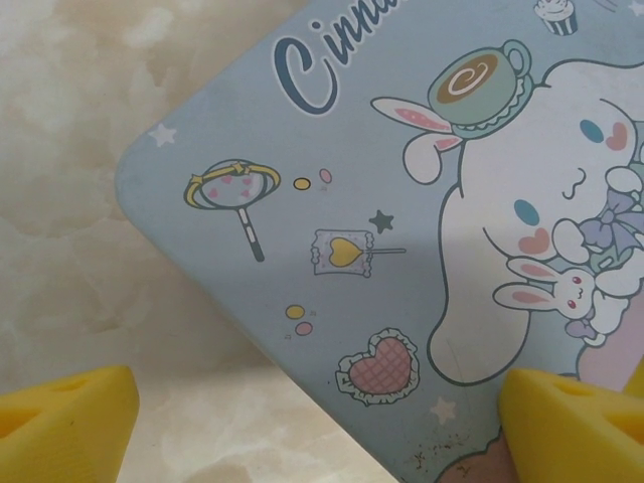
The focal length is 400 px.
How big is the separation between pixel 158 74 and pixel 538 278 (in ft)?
0.56

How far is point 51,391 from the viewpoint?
76 mm

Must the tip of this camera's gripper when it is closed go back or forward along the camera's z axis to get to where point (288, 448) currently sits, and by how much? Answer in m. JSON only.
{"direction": "forward", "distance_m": 0.059}

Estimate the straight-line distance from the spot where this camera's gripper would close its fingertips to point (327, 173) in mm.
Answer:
52

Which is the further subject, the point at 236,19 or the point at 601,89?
the point at 236,19

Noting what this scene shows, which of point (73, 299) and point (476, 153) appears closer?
point (476, 153)

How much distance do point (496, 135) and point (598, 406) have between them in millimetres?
68

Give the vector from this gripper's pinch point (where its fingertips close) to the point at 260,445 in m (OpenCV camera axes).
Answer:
(-0.022, 0.043, 0.058)

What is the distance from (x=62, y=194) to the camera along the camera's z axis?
161 millimetres

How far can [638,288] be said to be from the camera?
0.10 meters

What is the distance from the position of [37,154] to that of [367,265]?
0.498ft

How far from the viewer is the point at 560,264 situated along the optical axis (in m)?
0.10

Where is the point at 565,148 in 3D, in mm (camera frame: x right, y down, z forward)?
(69, -27, 108)

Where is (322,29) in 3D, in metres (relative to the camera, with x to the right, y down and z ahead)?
(0.002, -0.058, 0.106)

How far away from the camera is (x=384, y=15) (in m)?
0.11

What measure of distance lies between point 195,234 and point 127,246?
0.279ft

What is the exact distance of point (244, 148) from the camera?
0.10 meters

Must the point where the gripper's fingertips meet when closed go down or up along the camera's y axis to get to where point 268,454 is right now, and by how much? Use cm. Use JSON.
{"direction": "down", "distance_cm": 4.6}

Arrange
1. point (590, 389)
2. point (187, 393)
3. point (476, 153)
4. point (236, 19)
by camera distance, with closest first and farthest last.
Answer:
point (590, 389), point (476, 153), point (187, 393), point (236, 19)

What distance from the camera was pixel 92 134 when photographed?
16.8cm

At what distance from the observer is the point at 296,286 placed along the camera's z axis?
0.09 meters

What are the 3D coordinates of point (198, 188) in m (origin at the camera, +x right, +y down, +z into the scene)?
(-0.028, -0.013, 0.093)

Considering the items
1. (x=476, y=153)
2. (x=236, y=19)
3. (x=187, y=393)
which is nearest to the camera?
(x=476, y=153)

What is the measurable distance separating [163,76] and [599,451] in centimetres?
19.5

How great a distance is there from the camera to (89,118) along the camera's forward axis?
0.17 metres

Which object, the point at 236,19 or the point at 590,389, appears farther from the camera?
the point at 236,19

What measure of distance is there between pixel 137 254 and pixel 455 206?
124 millimetres
